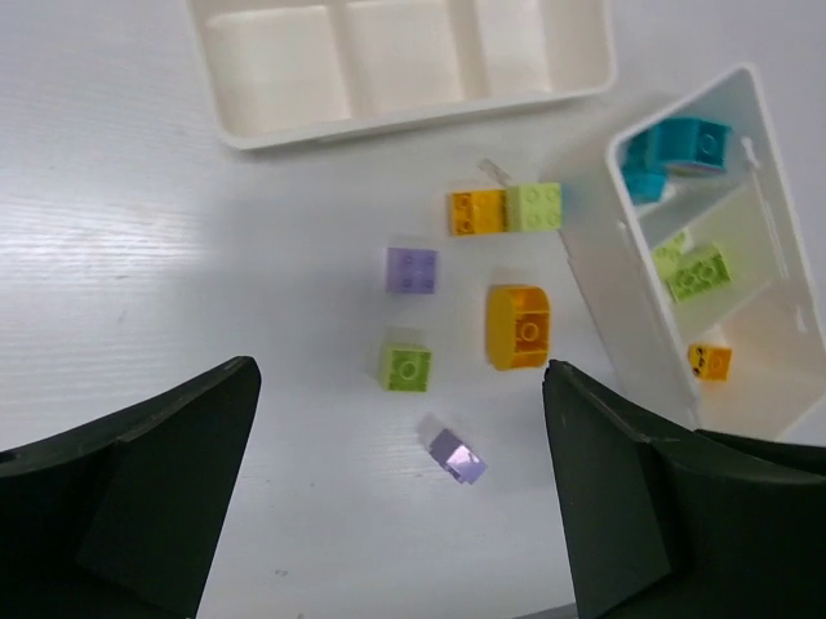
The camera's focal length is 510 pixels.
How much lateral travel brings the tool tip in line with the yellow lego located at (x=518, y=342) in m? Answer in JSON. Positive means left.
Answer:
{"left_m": -0.083}
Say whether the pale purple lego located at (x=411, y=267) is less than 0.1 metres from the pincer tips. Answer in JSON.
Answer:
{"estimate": false}
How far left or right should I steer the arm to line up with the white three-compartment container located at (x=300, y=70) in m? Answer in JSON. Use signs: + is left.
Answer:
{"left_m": 0.069}
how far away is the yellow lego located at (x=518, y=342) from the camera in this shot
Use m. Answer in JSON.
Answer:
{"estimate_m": 0.376}
